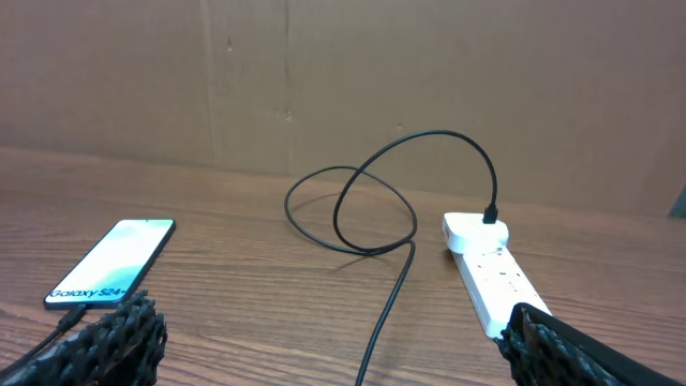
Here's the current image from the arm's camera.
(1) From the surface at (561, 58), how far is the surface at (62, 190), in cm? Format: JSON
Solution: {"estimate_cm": 79.6}
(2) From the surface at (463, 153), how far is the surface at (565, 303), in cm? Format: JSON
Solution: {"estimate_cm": 28.5}
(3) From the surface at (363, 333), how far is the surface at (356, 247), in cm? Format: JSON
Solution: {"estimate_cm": 12.1}
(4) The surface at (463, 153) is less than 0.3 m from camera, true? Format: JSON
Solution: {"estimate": false}
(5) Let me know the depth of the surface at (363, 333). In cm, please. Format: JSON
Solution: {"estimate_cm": 32.3}
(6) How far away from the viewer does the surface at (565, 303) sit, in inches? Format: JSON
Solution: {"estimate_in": 14.6}
